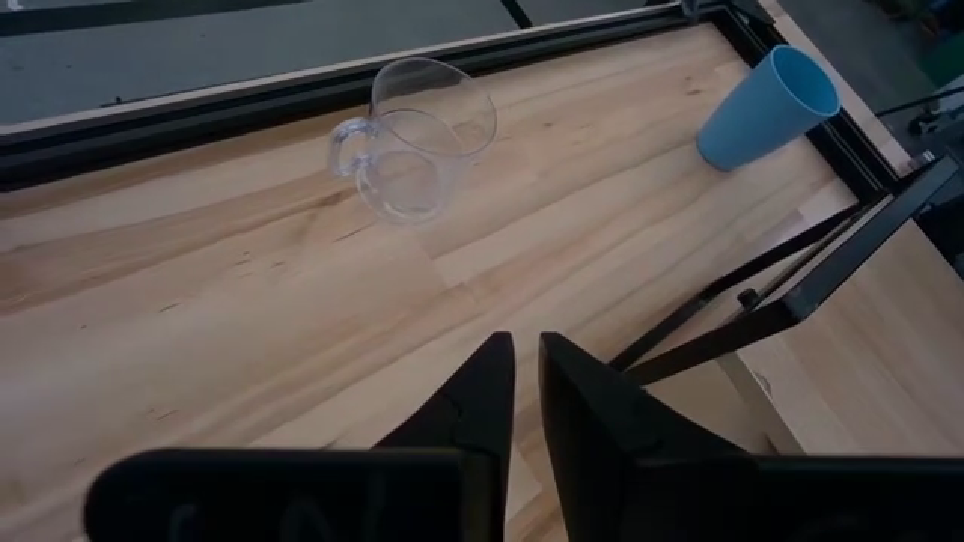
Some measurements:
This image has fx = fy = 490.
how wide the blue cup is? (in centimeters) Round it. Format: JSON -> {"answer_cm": 7}
